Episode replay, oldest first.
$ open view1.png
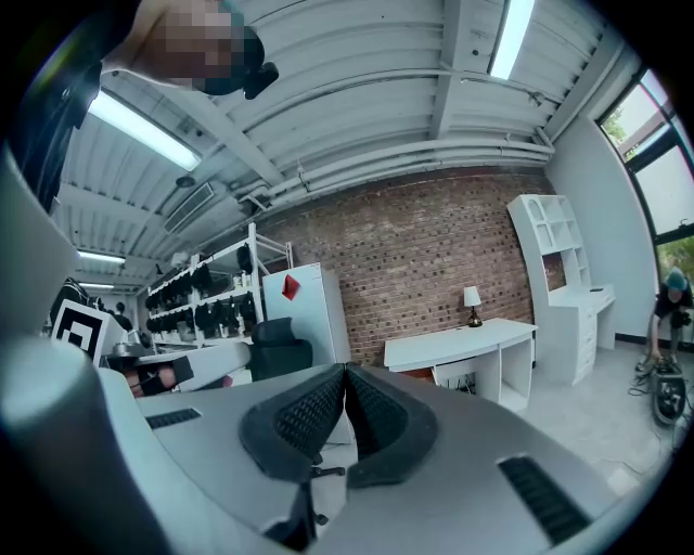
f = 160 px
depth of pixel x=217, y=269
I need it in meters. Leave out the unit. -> 1.63
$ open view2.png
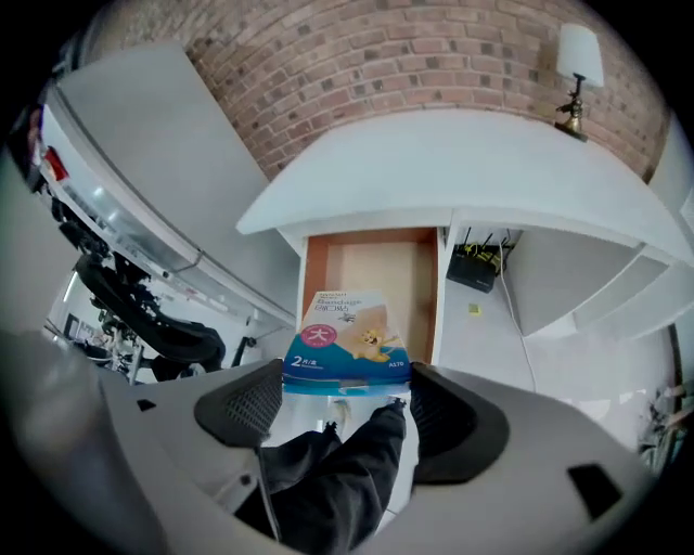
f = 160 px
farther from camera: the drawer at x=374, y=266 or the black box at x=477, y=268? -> black box
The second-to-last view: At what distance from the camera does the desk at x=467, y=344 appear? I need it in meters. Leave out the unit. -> 1.02
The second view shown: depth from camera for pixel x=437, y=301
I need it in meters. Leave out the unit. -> 0.28
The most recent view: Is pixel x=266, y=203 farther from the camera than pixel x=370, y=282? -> no
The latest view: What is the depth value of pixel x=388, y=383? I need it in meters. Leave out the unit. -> 0.09
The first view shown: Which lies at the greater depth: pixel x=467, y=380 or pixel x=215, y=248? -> pixel x=215, y=248
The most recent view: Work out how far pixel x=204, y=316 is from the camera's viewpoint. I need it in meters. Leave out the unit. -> 0.86
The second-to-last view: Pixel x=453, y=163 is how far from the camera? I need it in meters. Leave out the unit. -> 1.57
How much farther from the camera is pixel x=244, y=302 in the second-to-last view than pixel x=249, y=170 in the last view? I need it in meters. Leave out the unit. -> 0.59
